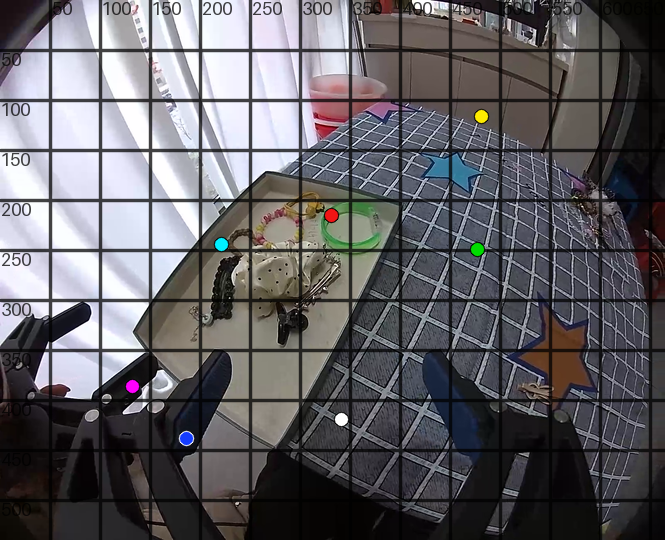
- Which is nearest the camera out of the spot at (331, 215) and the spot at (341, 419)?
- The spot at (341, 419).
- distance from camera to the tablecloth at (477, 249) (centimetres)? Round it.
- Roughly 28 centimetres.
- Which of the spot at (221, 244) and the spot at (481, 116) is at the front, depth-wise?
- The spot at (221, 244).
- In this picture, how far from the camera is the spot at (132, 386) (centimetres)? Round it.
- Roughly 11 centimetres.
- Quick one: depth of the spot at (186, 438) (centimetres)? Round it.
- Roughly 6 centimetres.
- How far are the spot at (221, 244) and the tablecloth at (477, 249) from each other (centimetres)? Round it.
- Roughly 34 centimetres.
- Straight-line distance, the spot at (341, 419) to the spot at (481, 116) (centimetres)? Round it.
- Roughly 164 centimetres.
